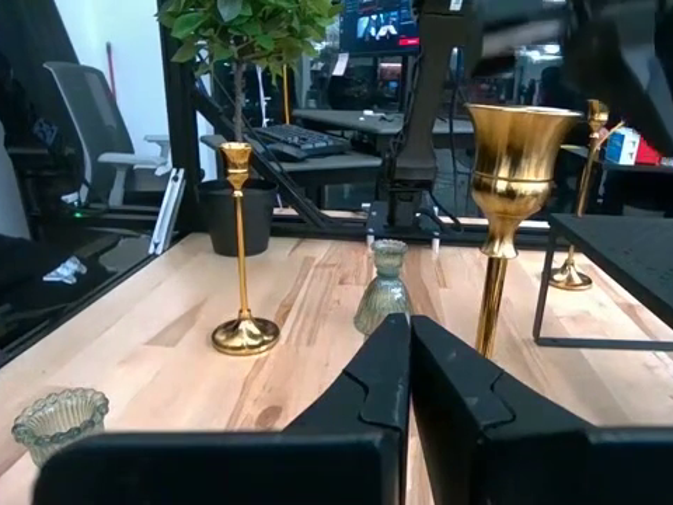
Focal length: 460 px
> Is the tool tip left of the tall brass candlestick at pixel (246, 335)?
No
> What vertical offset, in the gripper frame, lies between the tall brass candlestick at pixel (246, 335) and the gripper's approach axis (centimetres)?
17.9 down
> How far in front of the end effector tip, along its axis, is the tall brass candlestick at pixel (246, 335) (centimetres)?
29.8
